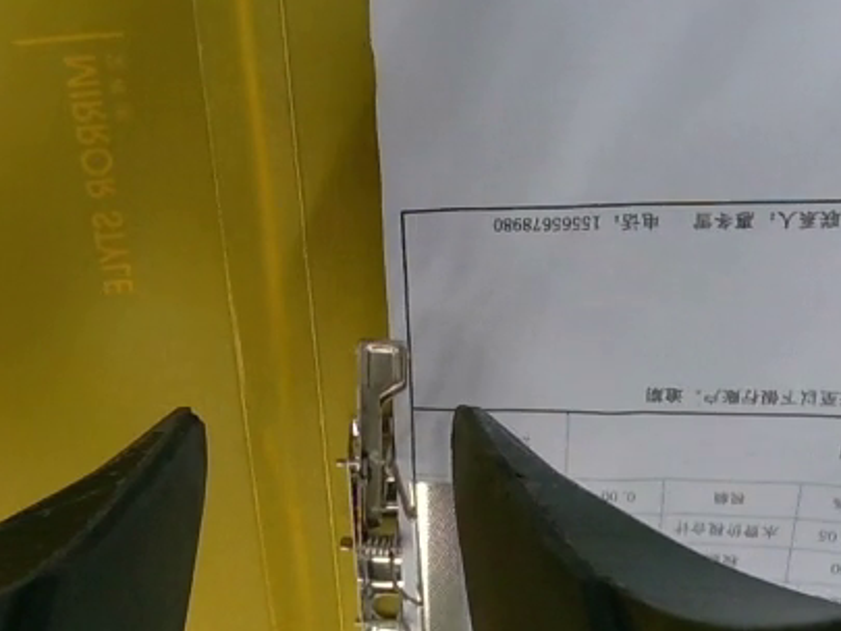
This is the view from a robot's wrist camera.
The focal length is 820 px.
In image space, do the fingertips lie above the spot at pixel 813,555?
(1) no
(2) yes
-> 2
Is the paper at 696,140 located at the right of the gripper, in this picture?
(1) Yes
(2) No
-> 1
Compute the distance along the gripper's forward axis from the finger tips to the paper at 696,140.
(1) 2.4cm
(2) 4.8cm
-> 2
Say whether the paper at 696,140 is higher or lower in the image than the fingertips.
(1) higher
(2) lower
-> 1
